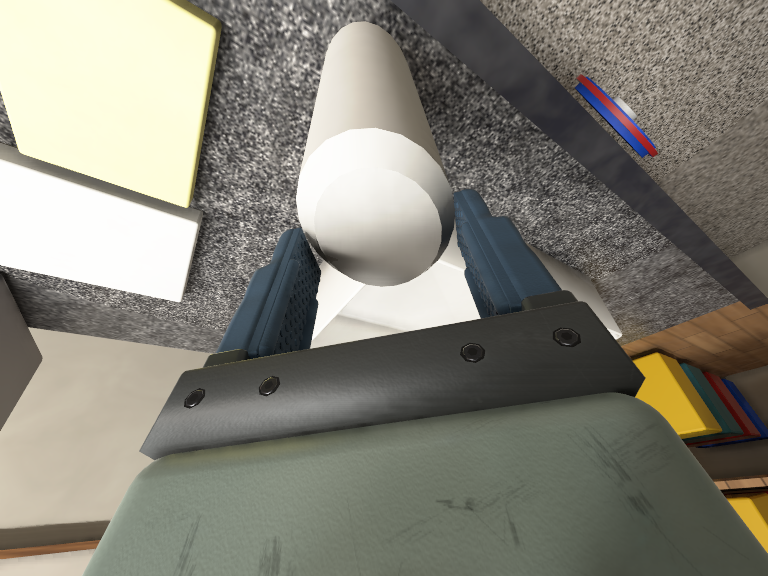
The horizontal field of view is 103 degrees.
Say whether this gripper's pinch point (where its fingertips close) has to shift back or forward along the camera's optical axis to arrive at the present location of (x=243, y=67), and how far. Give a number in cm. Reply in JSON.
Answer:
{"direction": "forward", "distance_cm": 15.4}

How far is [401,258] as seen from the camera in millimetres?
151

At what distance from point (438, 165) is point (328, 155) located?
44 mm

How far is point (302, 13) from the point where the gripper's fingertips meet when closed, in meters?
0.263

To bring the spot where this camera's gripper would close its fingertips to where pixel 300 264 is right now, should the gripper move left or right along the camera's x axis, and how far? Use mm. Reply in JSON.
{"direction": "left", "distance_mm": 35}

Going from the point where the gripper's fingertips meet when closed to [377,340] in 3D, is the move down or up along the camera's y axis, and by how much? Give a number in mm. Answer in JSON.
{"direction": "down", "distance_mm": 38}

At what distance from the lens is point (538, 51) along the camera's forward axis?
1219 mm

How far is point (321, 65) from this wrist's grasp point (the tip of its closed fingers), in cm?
26.0

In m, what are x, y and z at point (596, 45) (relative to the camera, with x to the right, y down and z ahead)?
(0.838, -0.957, 1.218)

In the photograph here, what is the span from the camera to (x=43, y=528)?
4.657 ft

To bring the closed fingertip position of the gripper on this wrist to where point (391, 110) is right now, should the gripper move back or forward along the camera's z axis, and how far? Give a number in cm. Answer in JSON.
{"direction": "back", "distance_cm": 2.3}

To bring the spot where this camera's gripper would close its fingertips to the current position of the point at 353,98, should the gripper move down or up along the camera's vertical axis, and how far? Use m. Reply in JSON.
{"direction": "up", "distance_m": 0.055}

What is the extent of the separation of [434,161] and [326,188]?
4.4 cm

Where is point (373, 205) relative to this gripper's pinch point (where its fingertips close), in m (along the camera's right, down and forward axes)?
(-0.003, -0.008, -0.025)

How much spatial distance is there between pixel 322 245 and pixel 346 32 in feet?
0.570

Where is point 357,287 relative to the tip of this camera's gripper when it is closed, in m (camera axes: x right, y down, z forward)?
(-0.032, 0.025, 0.236)

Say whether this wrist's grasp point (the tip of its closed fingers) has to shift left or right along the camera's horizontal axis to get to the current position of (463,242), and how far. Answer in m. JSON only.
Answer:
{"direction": "right", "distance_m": 0.036}

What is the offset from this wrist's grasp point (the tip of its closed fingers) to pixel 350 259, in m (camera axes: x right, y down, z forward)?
(-0.015, 0.012, -0.001)

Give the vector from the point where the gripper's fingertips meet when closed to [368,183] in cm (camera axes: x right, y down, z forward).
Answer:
(-0.5, -1.5, -3.2)

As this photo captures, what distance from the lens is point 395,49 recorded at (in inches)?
8.34
